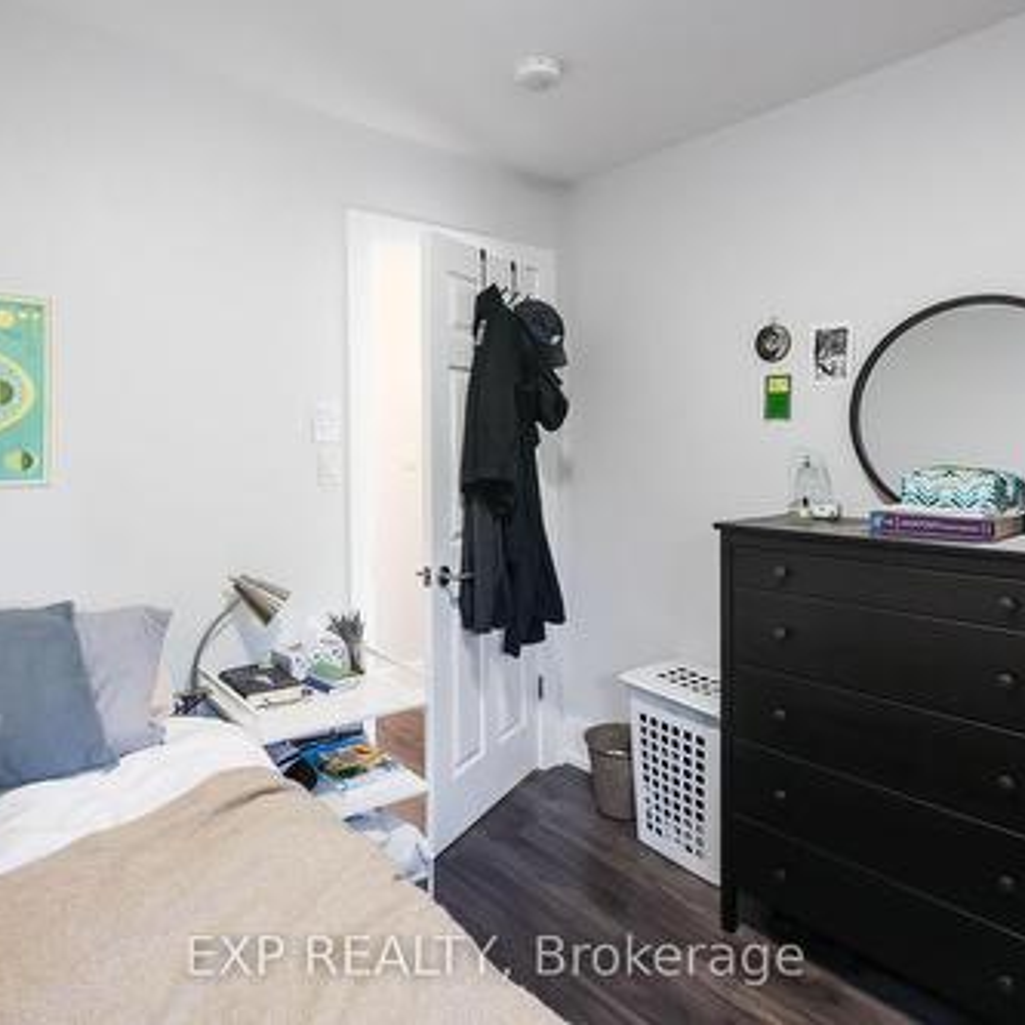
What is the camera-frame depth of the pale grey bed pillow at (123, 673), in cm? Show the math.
Opposite edges: (122, 606), (137, 751)
Real size across the line of sight ≈ 35.2 cm
Size in the image = √((137 - 122)² + (751 - 606)²) = 146 px
Focal length ≈ 770 px
Distance = focal length · real size / size in the image = 770 · 35.2 / 146 = 185.6 cm
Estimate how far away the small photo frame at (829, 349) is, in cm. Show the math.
Opposite edges: (832, 325), (832, 380)
Real size across the line of sight ≈ 17.3 cm
Size in the image = 380 - 325 = 55 px
Distance = focal length · real size / size in the image = 770 · 17.3 / 55 = 242.2 cm
